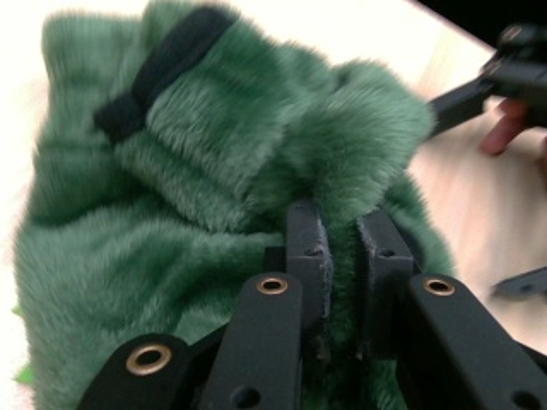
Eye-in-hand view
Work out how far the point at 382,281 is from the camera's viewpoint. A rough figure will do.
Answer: about 8cm
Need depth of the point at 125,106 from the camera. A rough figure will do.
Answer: about 12cm
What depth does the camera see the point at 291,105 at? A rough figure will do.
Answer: about 11cm
